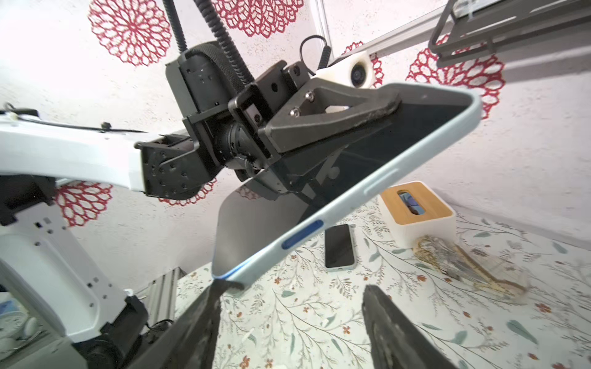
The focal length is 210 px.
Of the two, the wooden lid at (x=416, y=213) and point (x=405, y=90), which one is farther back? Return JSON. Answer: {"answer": "wooden lid at (x=416, y=213)"}
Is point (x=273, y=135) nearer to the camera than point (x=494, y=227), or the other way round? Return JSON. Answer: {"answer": "point (x=273, y=135)"}
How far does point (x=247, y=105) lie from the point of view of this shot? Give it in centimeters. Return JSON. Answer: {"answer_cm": 15.4}
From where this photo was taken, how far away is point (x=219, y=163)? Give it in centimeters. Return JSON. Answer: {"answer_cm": 22.8}
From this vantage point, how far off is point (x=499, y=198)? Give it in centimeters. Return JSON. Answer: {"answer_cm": 47.5}
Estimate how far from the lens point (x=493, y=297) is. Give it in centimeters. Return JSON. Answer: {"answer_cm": 33.2}
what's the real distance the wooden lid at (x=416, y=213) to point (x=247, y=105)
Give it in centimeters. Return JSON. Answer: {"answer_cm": 46.5}
